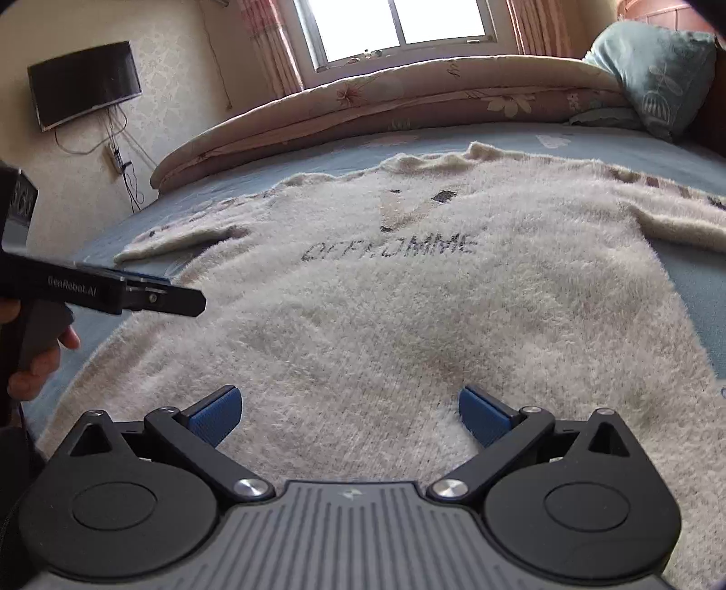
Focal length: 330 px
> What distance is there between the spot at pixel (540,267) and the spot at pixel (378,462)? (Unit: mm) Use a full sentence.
The real-world distance between the spot at pixel (540,267) and the spot at pixel (378,462) is approximately 160 mm.
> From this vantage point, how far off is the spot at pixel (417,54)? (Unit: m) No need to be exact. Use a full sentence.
From where the picture was taken, the spot at pixel (417,54) is about 1.91 m away.
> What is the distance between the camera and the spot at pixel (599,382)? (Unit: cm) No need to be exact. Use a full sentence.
The distance from the camera to the spot at pixel (599,382) is 12 cm.
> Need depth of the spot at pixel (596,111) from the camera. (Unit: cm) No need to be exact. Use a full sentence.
From the lens, the spot at pixel (596,111) is about 63 cm away.
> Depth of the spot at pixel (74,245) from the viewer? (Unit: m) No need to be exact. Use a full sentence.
The z-distance from the camera to the spot at pixel (74,245) is 1.34 m.
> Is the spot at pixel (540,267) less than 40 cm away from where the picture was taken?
yes
